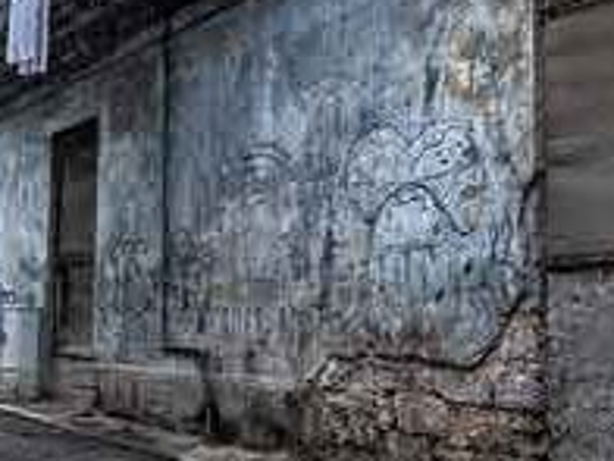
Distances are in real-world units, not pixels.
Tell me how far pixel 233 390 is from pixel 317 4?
13.3 ft

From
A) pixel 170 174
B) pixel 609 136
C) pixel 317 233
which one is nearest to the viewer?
pixel 609 136

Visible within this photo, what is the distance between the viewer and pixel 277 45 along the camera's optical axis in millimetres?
11562

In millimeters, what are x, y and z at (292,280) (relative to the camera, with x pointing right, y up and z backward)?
(-123, -511, -10774)

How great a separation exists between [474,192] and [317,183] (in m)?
2.37

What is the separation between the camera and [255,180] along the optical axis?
1172 centimetres

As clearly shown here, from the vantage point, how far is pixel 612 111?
24.6ft

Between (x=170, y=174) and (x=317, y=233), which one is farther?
(x=170, y=174)

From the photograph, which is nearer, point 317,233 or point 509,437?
point 509,437

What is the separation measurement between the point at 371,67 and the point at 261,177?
2.14 meters

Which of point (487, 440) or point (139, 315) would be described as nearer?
point (487, 440)

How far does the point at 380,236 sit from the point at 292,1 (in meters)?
3.11

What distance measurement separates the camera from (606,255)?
7323 millimetres

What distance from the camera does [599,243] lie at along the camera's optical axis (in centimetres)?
742

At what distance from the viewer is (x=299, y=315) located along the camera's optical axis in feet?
34.8

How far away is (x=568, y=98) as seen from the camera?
7880 millimetres

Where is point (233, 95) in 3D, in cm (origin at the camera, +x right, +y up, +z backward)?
(-78, 147, -1232)

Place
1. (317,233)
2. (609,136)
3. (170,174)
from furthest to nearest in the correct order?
(170,174), (317,233), (609,136)

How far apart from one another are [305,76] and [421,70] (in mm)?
1959

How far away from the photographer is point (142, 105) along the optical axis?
46.9 feet

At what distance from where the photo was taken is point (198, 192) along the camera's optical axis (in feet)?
42.0

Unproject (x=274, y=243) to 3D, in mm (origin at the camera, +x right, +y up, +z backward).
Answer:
(-316, -144, -11196)

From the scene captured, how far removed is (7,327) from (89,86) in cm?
420
